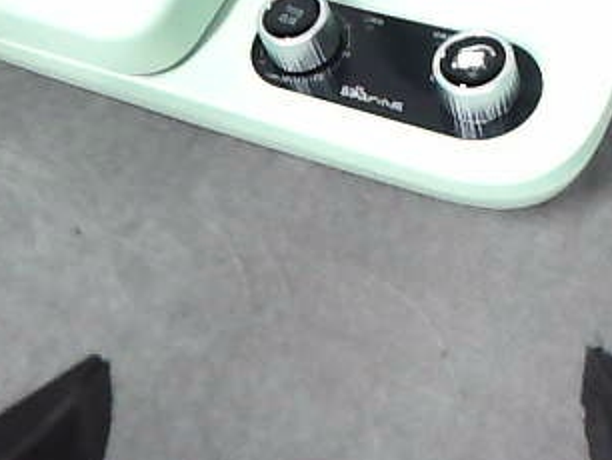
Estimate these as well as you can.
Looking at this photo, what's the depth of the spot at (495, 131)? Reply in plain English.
Approximately 358 millimeters.
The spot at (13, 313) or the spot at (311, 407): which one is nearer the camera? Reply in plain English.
Looks like the spot at (311, 407).
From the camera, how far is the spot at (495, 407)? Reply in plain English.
It's roughly 364 millimeters from the lens.
